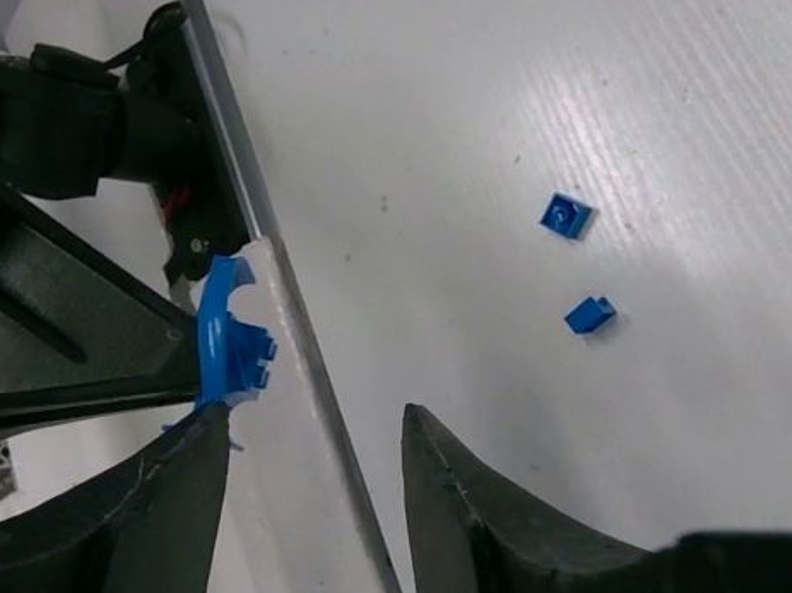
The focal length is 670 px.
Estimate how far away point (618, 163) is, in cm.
29.1
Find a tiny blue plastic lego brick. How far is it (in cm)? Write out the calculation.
Location: (591, 313)
Edges: (571, 329), (608, 301)
Apparent size = √((608 − 571)² + (329 − 301)²) = 46 px
Physical size ≈ 1.9 cm
Depth = focal length × physical size ÷ apparent size = 670 × 1.9 ÷ 46 = 27.7 cm
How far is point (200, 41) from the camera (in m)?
0.488
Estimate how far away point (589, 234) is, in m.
0.301
